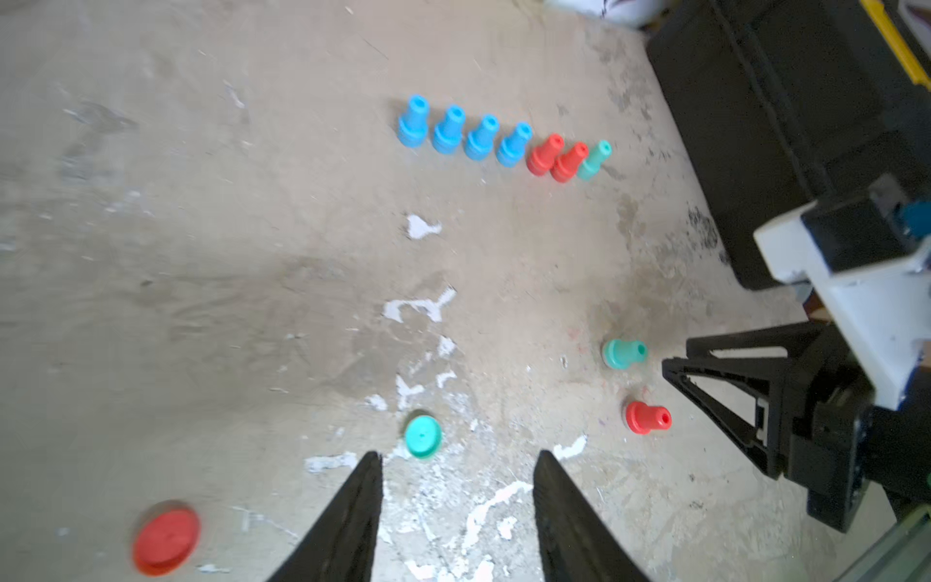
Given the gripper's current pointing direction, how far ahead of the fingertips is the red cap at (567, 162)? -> 293 mm
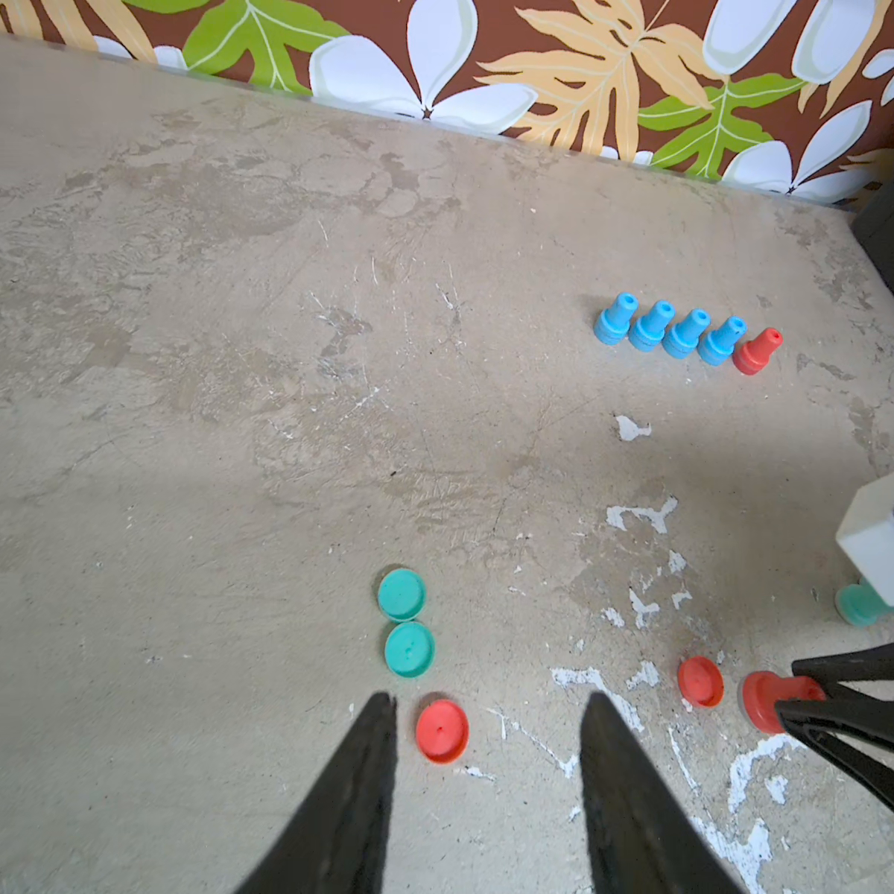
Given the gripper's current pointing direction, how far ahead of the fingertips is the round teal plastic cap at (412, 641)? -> 131 mm
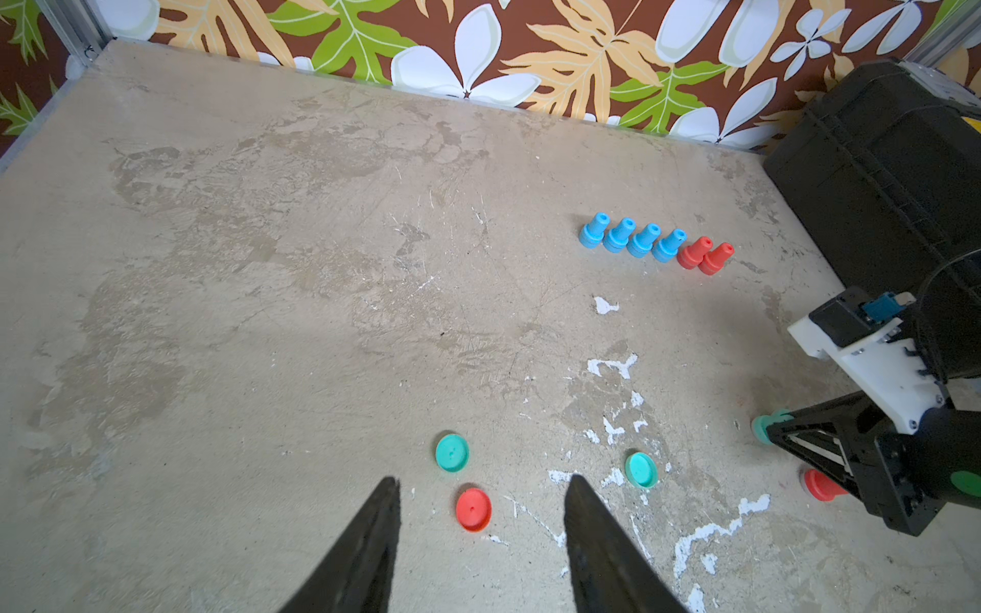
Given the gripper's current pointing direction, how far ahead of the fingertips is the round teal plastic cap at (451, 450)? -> 130 mm
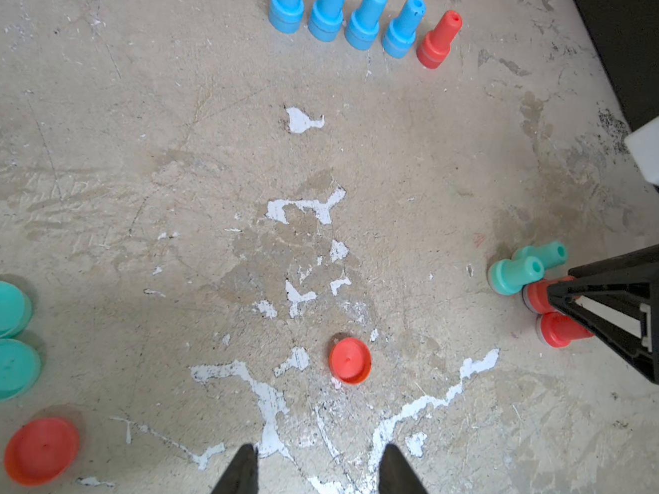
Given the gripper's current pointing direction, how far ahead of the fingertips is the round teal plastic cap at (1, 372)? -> 59 mm
